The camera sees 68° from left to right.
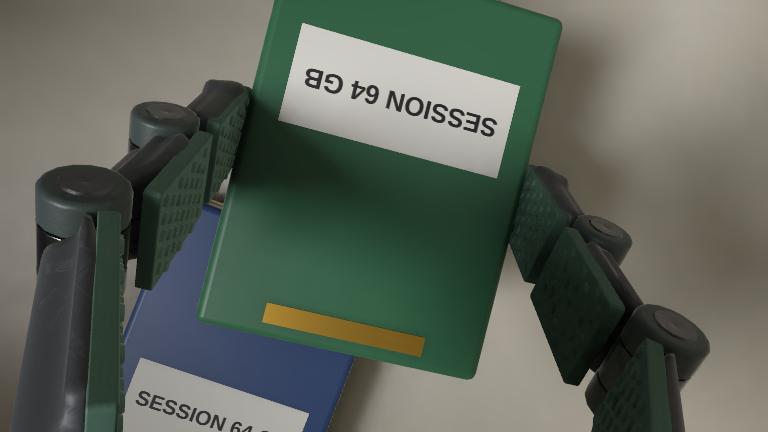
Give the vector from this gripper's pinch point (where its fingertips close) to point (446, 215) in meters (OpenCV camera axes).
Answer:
(0.020, 0.010, 0.008)

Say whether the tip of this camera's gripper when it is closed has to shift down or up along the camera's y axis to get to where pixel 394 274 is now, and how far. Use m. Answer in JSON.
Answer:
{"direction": "down", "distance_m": 0.028}

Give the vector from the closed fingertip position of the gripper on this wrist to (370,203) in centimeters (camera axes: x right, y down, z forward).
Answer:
(-0.4, 0.6, 0.5)

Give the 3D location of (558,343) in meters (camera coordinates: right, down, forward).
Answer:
(0.043, 0.031, 0.139)

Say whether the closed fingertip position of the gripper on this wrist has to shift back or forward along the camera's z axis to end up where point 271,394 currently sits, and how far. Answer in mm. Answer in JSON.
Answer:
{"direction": "forward", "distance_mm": 60}

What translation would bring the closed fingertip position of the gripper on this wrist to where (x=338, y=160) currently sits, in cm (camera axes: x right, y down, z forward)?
(-1.4, -0.7, 0.3)

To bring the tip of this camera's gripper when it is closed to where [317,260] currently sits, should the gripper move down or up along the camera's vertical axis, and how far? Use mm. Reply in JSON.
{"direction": "down", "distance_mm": 24}

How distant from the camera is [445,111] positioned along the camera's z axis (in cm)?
17.7

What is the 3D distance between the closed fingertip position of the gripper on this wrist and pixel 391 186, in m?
0.006

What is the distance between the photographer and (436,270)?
0.178 meters

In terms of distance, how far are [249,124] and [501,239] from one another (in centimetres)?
8.6

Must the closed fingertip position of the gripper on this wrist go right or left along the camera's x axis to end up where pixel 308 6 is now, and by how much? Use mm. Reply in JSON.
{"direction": "left", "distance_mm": 23}

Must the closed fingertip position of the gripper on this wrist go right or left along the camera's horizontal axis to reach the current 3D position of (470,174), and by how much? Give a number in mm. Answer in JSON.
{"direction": "right", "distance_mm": 27}

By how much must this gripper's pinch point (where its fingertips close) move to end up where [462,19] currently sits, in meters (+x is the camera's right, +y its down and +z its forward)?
(0.024, -0.051, 0.007)

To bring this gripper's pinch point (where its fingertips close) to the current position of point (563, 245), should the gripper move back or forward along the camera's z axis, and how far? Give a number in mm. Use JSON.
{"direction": "back", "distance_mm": 23}

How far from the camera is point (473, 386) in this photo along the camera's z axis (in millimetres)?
279

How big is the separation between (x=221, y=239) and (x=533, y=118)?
10.4cm

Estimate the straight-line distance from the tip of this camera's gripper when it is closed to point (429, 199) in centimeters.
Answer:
1.7

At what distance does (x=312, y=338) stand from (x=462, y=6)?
0.112 meters

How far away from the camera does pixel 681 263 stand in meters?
0.291
